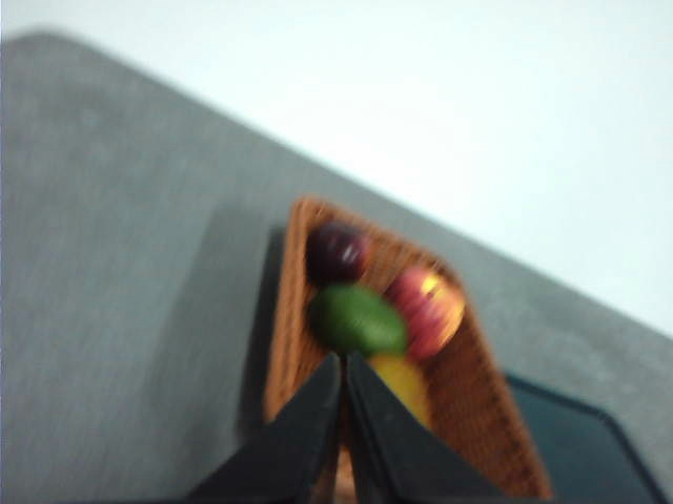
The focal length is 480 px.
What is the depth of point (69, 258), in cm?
33.6
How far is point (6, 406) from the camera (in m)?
0.238
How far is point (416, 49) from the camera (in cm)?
67.0
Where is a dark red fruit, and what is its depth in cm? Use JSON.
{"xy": [337, 252], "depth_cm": 42.1}
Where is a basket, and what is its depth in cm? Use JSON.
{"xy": [478, 399], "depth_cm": 37.6}
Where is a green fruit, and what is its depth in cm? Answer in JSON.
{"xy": [355, 318], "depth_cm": 35.6}
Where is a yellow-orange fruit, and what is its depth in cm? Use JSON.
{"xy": [405, 383], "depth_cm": 32.0}
